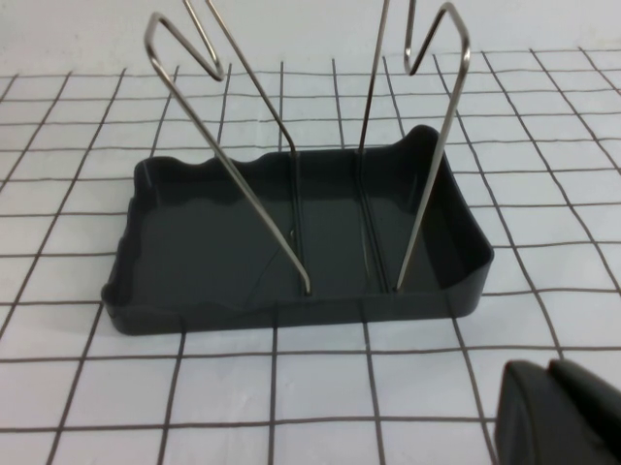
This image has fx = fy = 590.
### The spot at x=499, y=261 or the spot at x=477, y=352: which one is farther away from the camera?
the spot at x=499, y=261

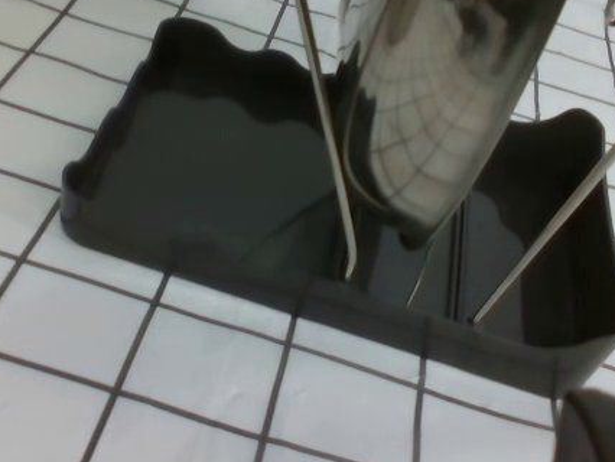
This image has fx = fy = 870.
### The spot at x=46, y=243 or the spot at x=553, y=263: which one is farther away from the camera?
the spot at x=553, y=263

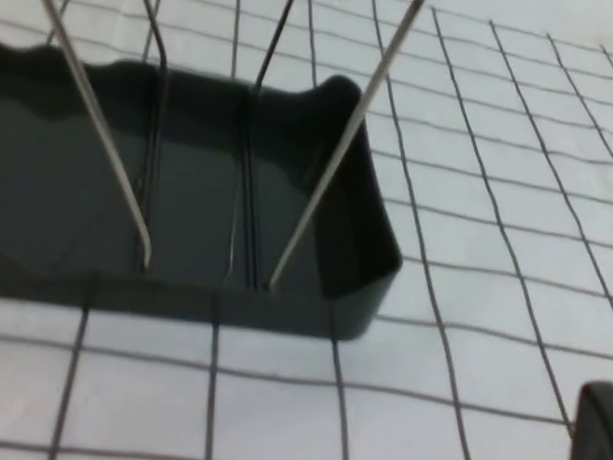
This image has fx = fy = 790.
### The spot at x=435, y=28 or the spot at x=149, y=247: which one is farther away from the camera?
the spot at x=435, y=28

